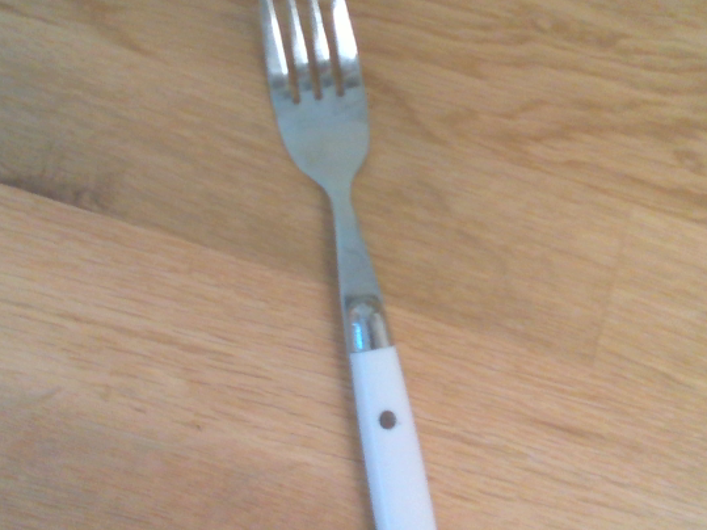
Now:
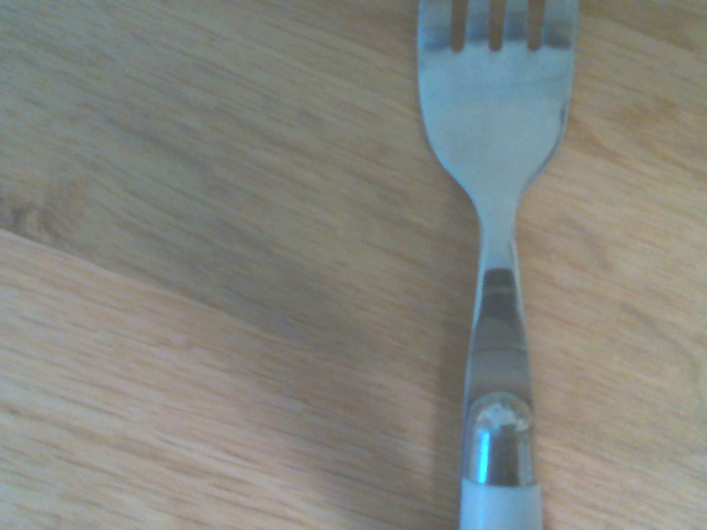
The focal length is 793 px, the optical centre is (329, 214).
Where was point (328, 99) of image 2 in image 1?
[271, 115]
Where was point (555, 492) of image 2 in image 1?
[426, 348]
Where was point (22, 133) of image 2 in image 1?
[79, 144]
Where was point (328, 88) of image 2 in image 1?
[271, 109]
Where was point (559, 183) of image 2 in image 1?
[413, 159]
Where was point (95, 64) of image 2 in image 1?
[124, 100]
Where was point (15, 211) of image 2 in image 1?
[75, 193]
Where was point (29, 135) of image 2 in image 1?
[83, 145]
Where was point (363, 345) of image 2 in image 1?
[301, 264]
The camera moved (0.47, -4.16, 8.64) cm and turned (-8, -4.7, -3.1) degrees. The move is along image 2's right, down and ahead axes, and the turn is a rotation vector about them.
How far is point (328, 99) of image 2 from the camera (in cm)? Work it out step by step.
In image 1: (271, 115)
Lens distortion: small
With the camera's turn undone = (271, 115) rotated by (8, 4.7, 3.1) degrees = (344, -1)
Disparity in y = -1 − 99 = -100 px
Pixels from centre = -1 − 214 = -215 px
Depth = (focal length × move down − pixels from centre × move ahead) / disparity = (793 × (-4.16) − (-215) × 8.64) / (-100) = (-3298.88 − (-1857.6)) / (-100) = -1441.28 / (-100) = 14.4 cm
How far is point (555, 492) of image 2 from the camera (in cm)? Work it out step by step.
In image 1: (426, 348)
Lens distortion: small
With the camera's turn undone = (426, 348) rotated by (8, 4.7, 3.1) degrees = (487, 244)
Disparity in y = 244 − 492 = -248 px
Pixels from centre = 244 − 214 = 30 px
Depth = (focal length × move down − pixels from centre × move ahead) / disparity = (793 × (-4.16) − 30 × 8.64) / (-248) = (-3298.88 − 259.2) / (-248) = -3558.08 / (-248) = 14.3 cm
